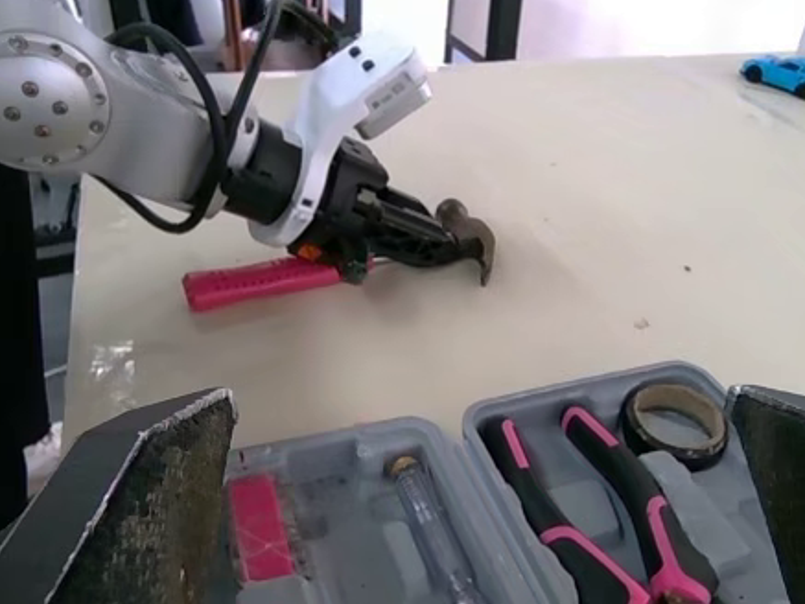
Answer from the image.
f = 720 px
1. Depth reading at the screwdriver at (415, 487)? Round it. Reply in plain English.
Close to 0.27 m.
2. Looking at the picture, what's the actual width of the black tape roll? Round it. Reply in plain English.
Maybe 0.04 m.
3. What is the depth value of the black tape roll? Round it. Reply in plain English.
The black tape roll sits about 0.31 m away.
